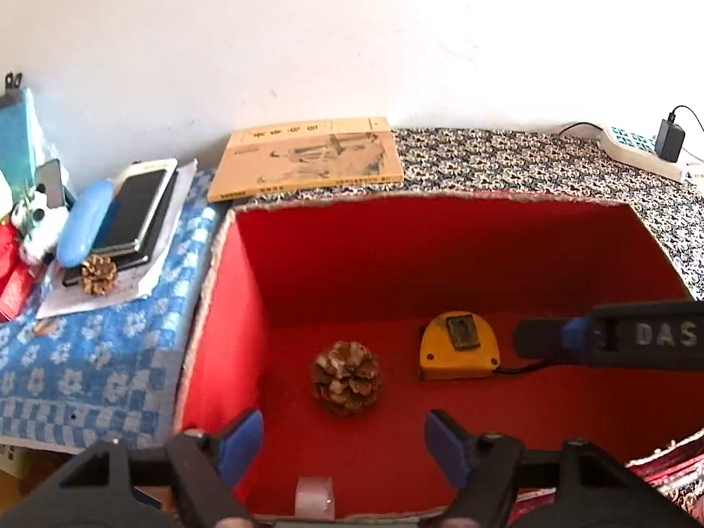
**the brown pinecone how wide
Use centimetres.**
4.5

**Estimate depth: the red box. Use centimetres.**
25.0

